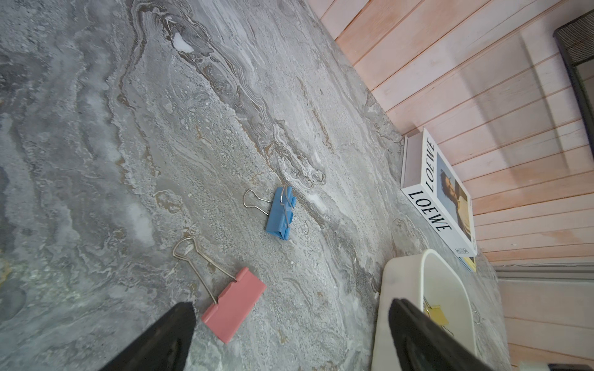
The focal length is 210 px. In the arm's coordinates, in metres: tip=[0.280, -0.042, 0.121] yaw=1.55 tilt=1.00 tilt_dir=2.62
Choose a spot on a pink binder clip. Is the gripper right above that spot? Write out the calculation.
Pink binder clip: pixel (223, 317)
Spot straight below the gripper: (215, 292)
Error right in the image ≈ 0.005 m
Error up in the image ≈ -0.017 m
Image right, in the arm's axes = (cos(yaw), sin(yaw)) = (cos(1.55), sin(1.55)) = (0.021, 1.000)
Image up, in the arm's axes = (-sin(yaw), cos(yaw)) = (-1.000, 0.021)
Move = error right · image right + error up · image up = 0.005 · (0.021, 1.000) + (-0.017) · (-1.000, 0.021) = (0.017, 0.005) m
Goal = tip + move = (0.280, -0.042) + (0.017, 0.005) = (0.297, -0.037) m
Length of the move = √(0.017² + 0.005²) = 0.018 m
Lined up (within 0.02 m)? 0.018 < 0.02, so yes
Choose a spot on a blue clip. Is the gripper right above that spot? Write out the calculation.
Blue clip: pixel (283, 202)
Spot straight below the gripper: (215, 292)
Error right in the image ≈ 0.056 m
Error up in the image ≈ 0.080 m
Image right, in the arm's axes = (cos(yaw), sin(yaw)) = (cos(1.55), sin(1.55)) = (0.021, 1.000)
Image up, in the arm's axes = (-sin(yaw), cos(yaw)) = (-1.000, 0.021)
Move = error right · image right + error up · image up = 0.056 · (0.021, 1.000) + 0.080 · (-1.000, 0.021) = (-0.079, 0.058) m
Goal = tip + move = (0.280, -0.042) + (-0.079, 0.058) = (0.201, 0.016) m
Length of the move = √((-0.079)² + 0.058²) = 0.098 m
Lined up (within 0.02 m)? 0.098 ≥ 0.02, so no
